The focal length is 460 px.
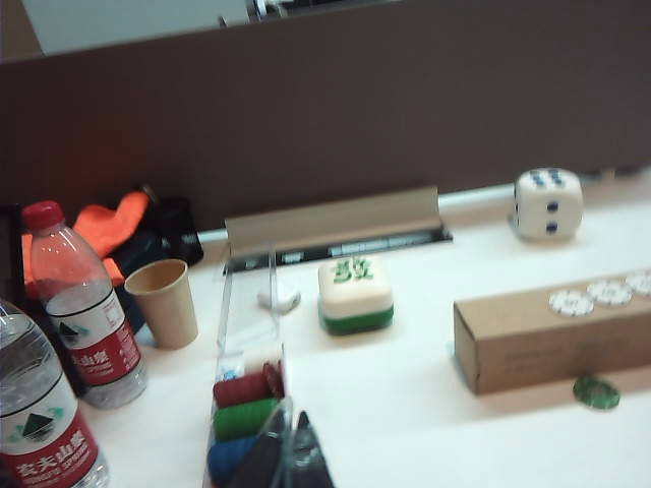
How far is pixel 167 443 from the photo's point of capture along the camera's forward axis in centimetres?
44.9

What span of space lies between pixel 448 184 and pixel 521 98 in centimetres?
17.7

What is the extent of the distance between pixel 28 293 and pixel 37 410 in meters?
0.225

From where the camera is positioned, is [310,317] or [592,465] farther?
[310,317]

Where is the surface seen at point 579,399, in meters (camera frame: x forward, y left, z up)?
(0.428, -0.226, -0.142)

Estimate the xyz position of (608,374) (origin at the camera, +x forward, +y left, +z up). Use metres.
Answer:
(0.449, -0.265, -0.125)

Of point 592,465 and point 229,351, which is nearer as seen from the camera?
point 592,465

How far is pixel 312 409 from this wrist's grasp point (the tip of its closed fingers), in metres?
0.389

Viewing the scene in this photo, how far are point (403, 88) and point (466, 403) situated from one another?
49.0cm

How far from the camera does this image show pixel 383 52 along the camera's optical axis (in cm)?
70.0

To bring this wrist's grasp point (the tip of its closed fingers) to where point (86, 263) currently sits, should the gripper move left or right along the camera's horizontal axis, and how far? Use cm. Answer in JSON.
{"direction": "left", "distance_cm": 23.1}

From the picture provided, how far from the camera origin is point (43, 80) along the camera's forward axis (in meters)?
0.689

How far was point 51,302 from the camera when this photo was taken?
0.441 meters

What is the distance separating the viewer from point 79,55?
2.220ft

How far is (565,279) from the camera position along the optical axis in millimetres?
596

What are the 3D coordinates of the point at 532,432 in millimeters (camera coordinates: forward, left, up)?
(405, -173, -164)

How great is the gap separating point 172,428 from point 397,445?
22.5 centimetres

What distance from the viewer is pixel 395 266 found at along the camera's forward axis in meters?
0.680

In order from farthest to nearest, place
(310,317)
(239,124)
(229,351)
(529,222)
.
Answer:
(239,124)
(529,222)
(310,317)
(229,351)

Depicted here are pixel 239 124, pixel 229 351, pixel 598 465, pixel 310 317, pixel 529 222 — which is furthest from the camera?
pixel 239 124

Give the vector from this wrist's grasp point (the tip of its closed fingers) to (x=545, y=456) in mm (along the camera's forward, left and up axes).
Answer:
(288, -184, -137)

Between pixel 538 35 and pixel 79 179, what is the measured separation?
2.502ft

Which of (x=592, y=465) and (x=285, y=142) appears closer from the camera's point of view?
(x=592, y=465)

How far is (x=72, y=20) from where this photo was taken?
5.442ft

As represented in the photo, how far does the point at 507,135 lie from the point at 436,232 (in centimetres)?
20.4

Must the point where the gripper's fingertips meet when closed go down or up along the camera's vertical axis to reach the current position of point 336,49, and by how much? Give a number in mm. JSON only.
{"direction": "up", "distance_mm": 332}

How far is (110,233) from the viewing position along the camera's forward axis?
2.179 ft
